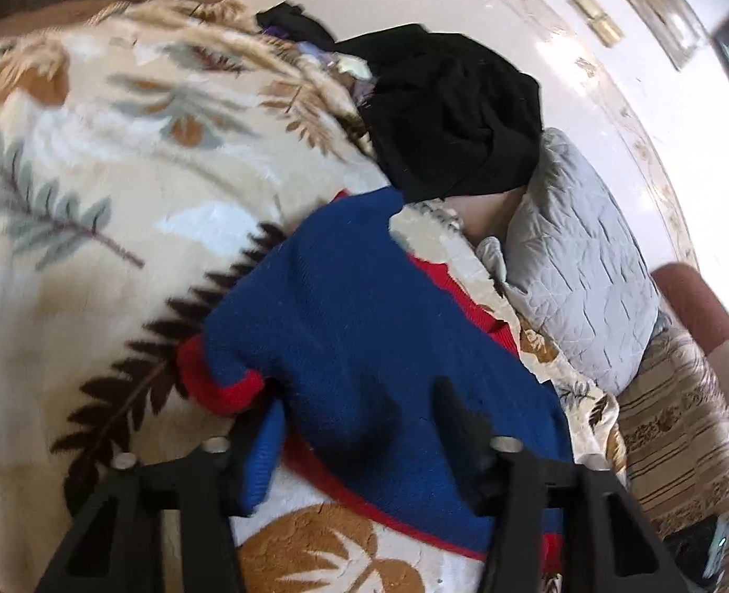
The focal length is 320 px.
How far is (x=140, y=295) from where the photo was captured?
12.4cm

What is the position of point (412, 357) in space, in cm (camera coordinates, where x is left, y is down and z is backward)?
(-2.8, 3.6, -18.7)

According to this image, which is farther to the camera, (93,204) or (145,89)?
(145,89)

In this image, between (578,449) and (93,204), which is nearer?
(93,204)

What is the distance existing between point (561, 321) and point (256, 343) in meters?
0.519

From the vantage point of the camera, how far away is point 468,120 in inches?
18.68

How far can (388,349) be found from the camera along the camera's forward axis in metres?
0.175

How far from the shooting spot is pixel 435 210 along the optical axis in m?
0.498

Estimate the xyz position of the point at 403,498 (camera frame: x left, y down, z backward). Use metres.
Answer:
(-0.018, 0.091, -0.124)

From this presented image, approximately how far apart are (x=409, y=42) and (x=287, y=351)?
717 mm

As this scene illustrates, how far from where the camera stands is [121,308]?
0.374 ft

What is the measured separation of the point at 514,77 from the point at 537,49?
0.627ft

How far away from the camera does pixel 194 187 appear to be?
181 mm

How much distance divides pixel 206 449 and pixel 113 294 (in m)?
0.093

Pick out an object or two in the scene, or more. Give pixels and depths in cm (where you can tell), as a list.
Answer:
- leaf-patterned blanket [71, 201]
- sweater [360, 337]: 16.4 cm

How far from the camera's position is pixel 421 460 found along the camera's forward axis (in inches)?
5.30

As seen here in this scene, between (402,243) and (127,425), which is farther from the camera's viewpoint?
(402,243)

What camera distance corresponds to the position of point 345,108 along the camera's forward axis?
1.343 ft
